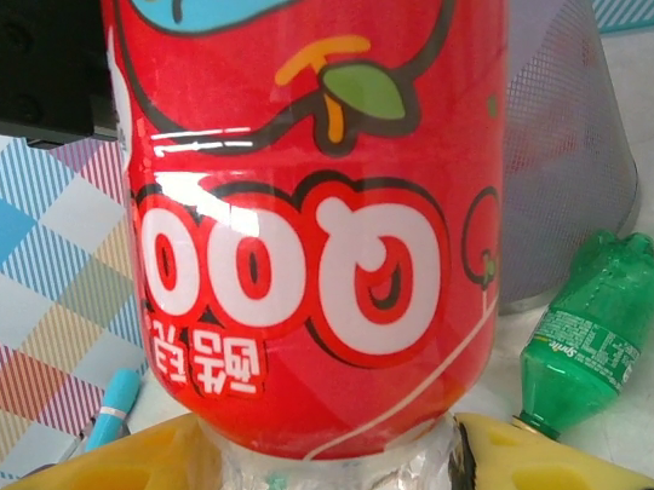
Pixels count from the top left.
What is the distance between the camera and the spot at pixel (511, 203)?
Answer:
11.7 inches
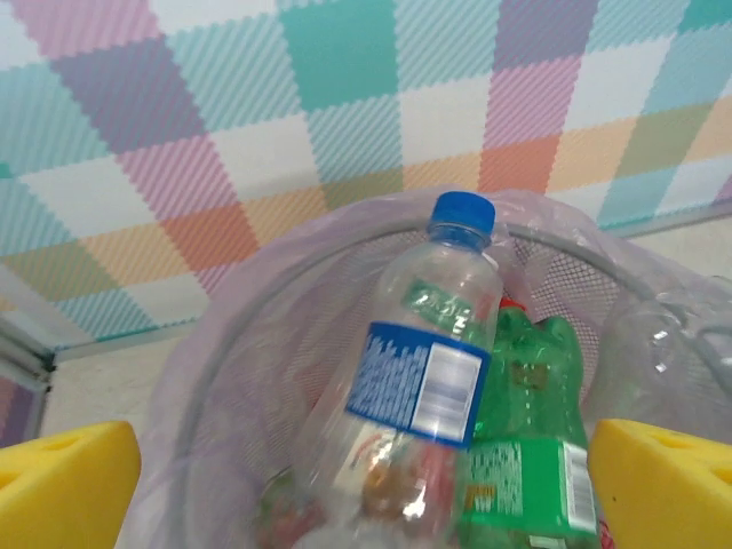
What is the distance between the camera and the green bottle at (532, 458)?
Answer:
7.4 inches
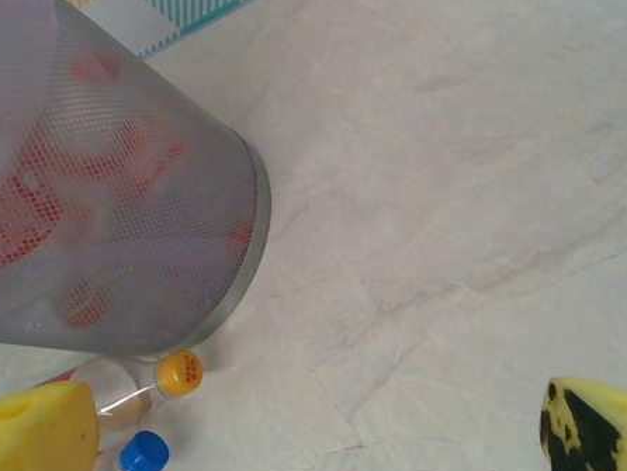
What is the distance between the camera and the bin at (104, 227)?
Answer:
12.6 inches
